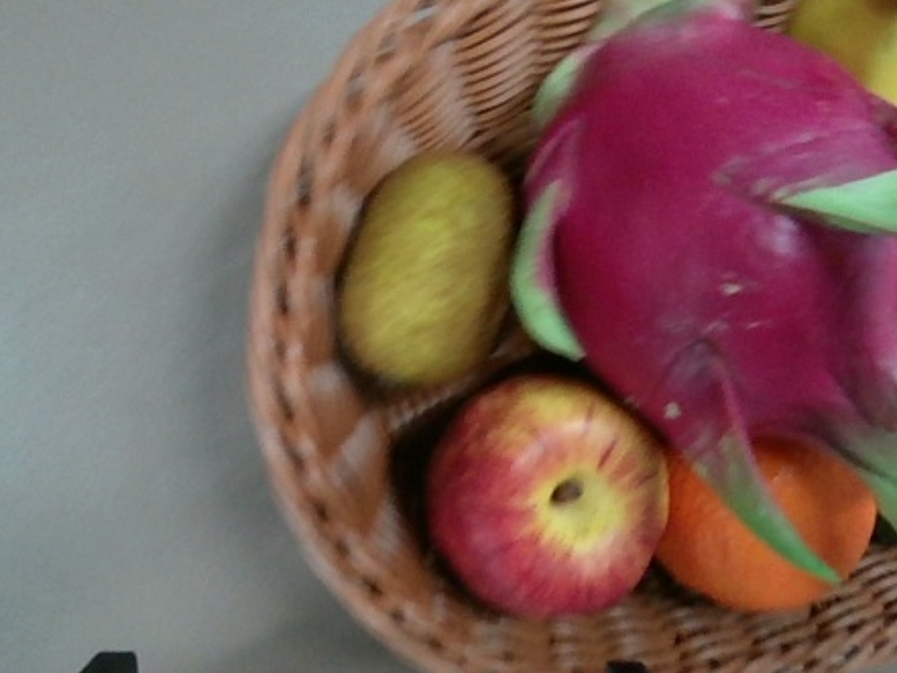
Q1. Tell me the width of the apple located at (548, 478) in the real world. Use a full sentence.
A1. A grasp on the apple located at (548, 478) requires a jaw opening of about 0.07 m.

Q2. What is the direct line distance between the basket located at (444, 72) and the dragon fruit located at (733, 206)? Use a full sentence.
A2. The distance separating the basket located at (444, 72) and the dragon fruit located at (733, 206) is roughly 0.09 m.

Q3. what is distance of the basket located at (444, 72) to the camera
Use a full sentence.
A3. The estimated depth of the basket located at (444, 72) from the camera is 0.23 m.

